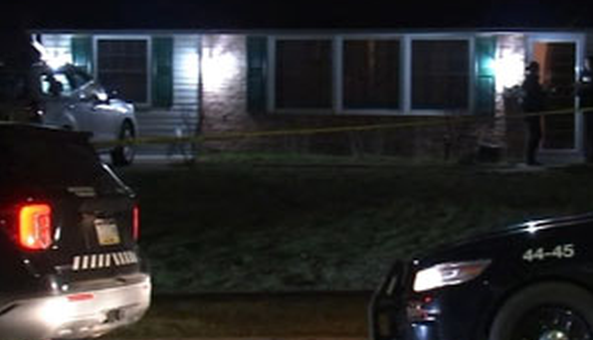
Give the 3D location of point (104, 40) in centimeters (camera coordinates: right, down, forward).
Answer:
(-341, -230, 2564)

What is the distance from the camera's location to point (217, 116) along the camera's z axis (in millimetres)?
24972

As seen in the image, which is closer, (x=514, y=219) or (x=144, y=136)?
(x=514, y=219)

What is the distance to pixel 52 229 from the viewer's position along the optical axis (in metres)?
8.54

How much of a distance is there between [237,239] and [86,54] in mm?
12806

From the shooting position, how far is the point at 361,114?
23.9 m

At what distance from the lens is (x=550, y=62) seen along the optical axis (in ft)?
76.7

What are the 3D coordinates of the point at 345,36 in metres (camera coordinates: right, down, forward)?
(0.83, -2.27, 24.19)

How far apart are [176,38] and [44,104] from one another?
5019 mm

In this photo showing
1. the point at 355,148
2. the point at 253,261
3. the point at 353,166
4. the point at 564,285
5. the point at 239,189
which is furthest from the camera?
the point at 355,148

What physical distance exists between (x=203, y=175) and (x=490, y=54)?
23.3 feet

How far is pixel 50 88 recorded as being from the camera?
20.9 m

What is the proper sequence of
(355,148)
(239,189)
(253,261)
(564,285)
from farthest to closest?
(355,148) > (239,189) > (253,261) > (564,285)

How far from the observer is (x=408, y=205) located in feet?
48.8

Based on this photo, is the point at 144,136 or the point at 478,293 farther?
the point at 144,136

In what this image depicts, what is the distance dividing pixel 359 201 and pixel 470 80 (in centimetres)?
871

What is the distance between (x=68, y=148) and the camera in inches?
358

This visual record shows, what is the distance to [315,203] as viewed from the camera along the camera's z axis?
603 inches

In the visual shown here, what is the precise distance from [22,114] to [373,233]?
8.12m

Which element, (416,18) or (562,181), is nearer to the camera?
(562,181)

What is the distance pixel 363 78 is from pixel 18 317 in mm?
16199

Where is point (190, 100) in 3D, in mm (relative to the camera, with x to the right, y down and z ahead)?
(-1864, -1223, 25192)

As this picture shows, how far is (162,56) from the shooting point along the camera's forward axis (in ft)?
83.1
